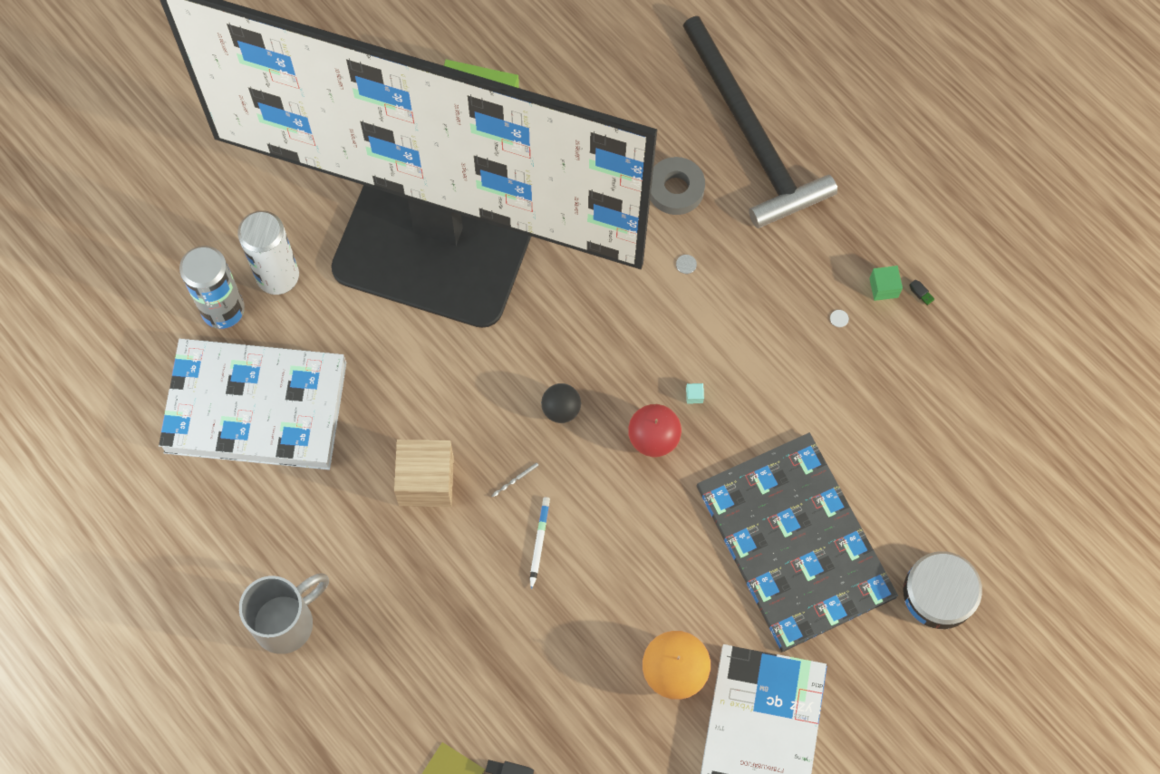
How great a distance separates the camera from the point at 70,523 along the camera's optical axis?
2058mm

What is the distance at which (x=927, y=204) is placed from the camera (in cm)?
220.7

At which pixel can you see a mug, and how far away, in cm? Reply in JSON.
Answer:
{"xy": [280, 612], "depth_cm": 202.0}

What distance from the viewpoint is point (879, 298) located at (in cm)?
215.7

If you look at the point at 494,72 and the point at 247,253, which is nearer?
the point at 247,253

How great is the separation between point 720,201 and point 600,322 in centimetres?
22.1

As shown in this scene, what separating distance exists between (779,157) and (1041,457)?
19.44 inches

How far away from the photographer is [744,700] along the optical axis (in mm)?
1975

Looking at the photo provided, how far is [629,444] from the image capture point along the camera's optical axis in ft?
6.879

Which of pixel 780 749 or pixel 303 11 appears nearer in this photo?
pixel 780 749

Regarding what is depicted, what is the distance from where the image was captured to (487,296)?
2.149m

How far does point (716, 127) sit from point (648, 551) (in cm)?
56.1

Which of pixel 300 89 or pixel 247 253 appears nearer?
pixel 300 89

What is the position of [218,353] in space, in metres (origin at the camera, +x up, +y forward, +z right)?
(0.040, 2.101, -0.429)

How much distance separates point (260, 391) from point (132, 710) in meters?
0.392

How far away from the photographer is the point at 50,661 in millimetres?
2003

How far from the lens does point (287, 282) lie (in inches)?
84.00

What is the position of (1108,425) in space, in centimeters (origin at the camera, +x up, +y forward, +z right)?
(-4.6, 211.0, 63.1)

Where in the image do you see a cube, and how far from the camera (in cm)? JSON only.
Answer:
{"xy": [694, 393], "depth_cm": 209.9}
